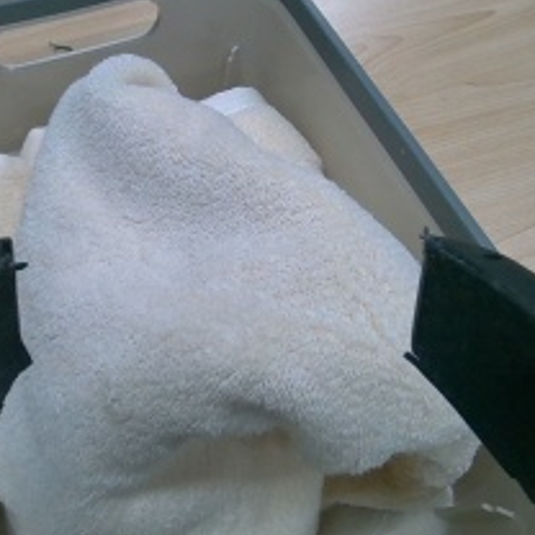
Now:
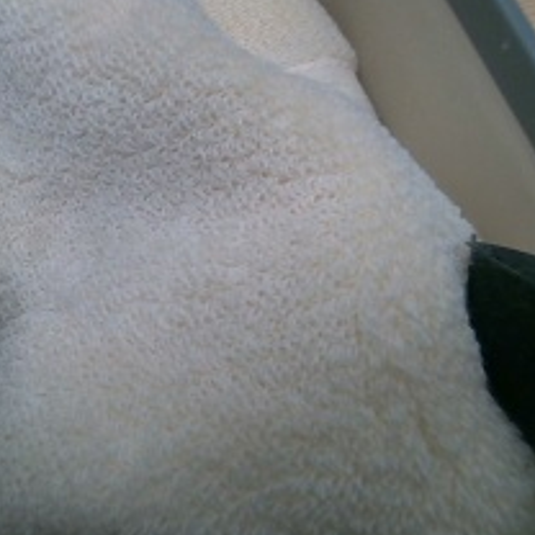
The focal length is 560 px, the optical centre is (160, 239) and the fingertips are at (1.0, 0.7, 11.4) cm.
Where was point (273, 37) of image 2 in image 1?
[269, 149]
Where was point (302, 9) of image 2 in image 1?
[285, 131]
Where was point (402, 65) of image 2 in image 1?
[349, 166]
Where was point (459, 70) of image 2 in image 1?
[382, 168]
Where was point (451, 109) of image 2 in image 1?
[381, 192]
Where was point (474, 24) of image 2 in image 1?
[386, 141]
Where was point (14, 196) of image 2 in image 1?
[130, 231]
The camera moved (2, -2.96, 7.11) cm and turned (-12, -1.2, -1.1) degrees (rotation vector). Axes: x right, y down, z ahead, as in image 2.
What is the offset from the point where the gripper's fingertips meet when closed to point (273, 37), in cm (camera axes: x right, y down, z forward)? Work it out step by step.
Same point in image 1: (269, 149)
Lens distortion: small, but the parallax is too slight for a reliable depth
Depth: about 16.9 cm
Right of the camera = (x - centre x) * depth / focal length = (273 - 160) * 16.9 / 560 = 3.4 cm
Down from the camera = (y - centre y) * depth / focal length = (37 - 239) * 16.9 / 560 = -6.1 cm
Offset = (right, down, depth) - fingertips = (3.4, -6.1, 16.9) - (1.0, 0.7, 11.4) = (2.4, -6.8, 5.5) cm
If I closed now, would that point be between the fingertips? no
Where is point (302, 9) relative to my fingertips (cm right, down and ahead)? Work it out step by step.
Same point in image 1: (285, 131)
Lens distortion: small
With the camera's turn undone = (285, 131) rotated by (12, 1.2, 1.1) degrees = (309, 4)
Shift in x = 309 - 302 = 7 px, too small to triangulate
Depth: about 17.4 cm
Right of the camera = (x - centre x) * depth / focal length = (302 - 160) * 17.4 / 560 = 4.4 cm
Down from the camera = (y - centre y) * depth / focal length = (9 - 239) * 17.4 / 560 = -7.1 cm
Offset = (right, down, depth) - fingertips = (4.4, -7.1, 17.4) - (1.0, 0.7, 11.4) = (3.4, -7.8, 6.0) cm
If I closed now, would that point be between the fingertips? no
